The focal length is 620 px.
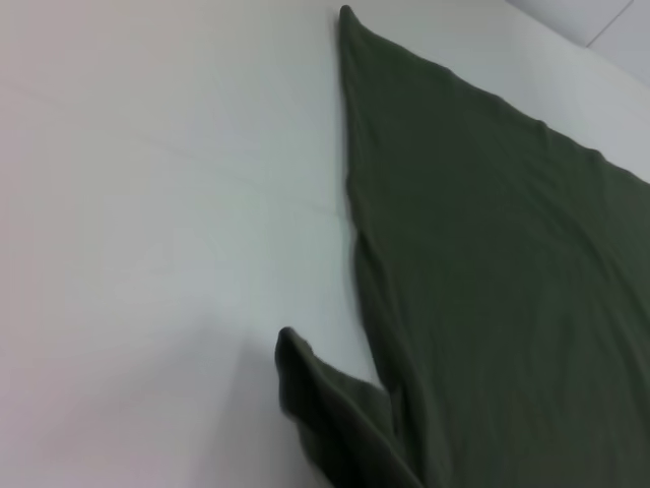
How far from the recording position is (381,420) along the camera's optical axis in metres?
0.330

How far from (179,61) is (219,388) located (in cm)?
24.3

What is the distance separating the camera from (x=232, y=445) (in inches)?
11.32

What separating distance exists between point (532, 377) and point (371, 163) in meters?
0.195

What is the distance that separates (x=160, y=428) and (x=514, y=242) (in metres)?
0.350

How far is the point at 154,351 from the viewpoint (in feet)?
0.965

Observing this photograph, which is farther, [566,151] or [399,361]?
[566,151]

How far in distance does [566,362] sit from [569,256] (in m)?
0.131

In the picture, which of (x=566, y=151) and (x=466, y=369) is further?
(x=566, y=151)

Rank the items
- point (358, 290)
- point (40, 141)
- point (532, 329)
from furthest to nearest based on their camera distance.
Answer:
point (532, 329)
point (358, 290)
point (40, 141)

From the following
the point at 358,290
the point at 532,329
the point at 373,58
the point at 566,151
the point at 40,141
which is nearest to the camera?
the point at 40,141

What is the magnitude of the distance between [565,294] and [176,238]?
13.17 inches

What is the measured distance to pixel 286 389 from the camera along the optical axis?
0.315 m

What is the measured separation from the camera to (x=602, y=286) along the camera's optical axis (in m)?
0.556

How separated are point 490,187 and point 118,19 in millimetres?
334

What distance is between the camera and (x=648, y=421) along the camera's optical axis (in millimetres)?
469

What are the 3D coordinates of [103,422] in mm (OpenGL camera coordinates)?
(-91, -74, -263)

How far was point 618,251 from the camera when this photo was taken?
0.612 meters

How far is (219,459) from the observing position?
28.1 centimetres

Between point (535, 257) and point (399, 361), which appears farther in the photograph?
point (535, 257)

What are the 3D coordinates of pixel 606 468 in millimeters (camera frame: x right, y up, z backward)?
(191, -146, -414)

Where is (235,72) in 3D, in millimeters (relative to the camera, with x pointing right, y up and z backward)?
(-61, 130, -460)

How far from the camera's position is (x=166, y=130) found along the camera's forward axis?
385 mm
